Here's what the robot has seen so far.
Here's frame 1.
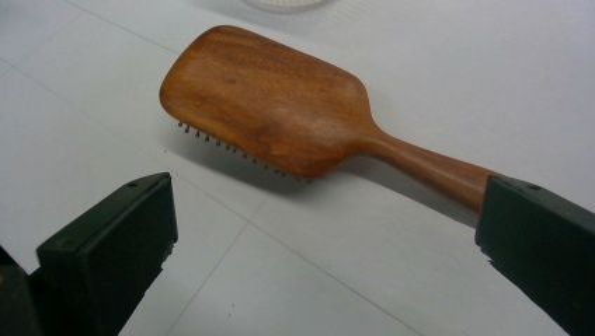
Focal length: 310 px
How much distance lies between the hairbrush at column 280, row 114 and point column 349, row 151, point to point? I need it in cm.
around 4.6 cm

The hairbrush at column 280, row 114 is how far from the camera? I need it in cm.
around 18.3 cm

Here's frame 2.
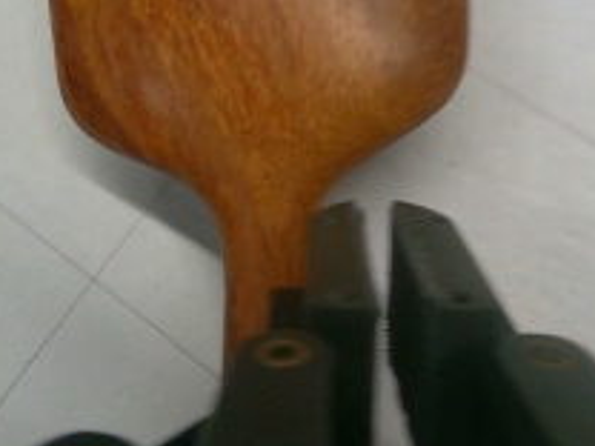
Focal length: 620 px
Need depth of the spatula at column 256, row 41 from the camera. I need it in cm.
around 9.5 cm

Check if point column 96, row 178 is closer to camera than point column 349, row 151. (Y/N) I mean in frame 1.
N

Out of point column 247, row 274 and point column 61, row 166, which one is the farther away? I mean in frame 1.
point column 61, row 166

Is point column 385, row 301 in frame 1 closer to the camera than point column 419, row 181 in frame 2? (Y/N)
N

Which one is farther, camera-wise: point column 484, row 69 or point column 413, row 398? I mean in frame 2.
point column 484, row 69

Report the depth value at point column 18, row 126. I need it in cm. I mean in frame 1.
around 26.5 cm

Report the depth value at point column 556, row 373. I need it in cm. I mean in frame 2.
around 6.6 cm

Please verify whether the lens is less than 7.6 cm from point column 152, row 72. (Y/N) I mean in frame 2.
N

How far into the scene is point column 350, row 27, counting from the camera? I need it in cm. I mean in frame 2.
around 9.5 cm

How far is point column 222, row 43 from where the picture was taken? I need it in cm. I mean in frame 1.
around 20.3 cm

